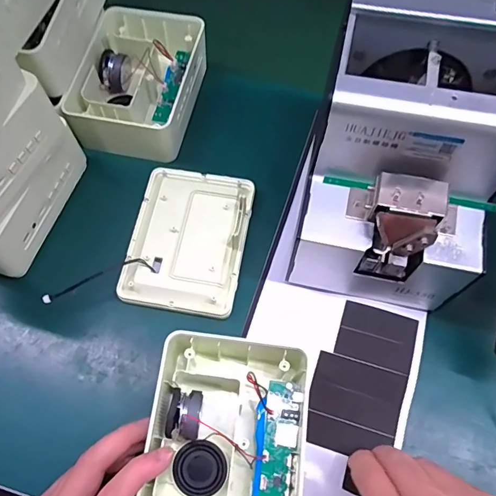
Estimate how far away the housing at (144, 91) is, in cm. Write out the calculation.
Opposite edges: (157, 11), (111, 153)
Real size ≈ 15.0 cm
Size in pixels = sqrt((157 - 111)^2 + (153 - 11)^2) = 149 px
Focal length ≈ 420 px
Depth = focal length * real size / size in pixels = 420 * 15.0 / 149 = 42.3 cm
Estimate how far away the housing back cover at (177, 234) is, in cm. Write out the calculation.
Opposite edges: (199, 173), (172, 310)
Real size ≈ 12.6 cm
Size in pixels = sqrt((199 - 172)^2 + (310 - 173)^2) = 140 px
Depth = focal length * real size / size in pixels = 420 * 12.6 / 140 = 37.8 cm
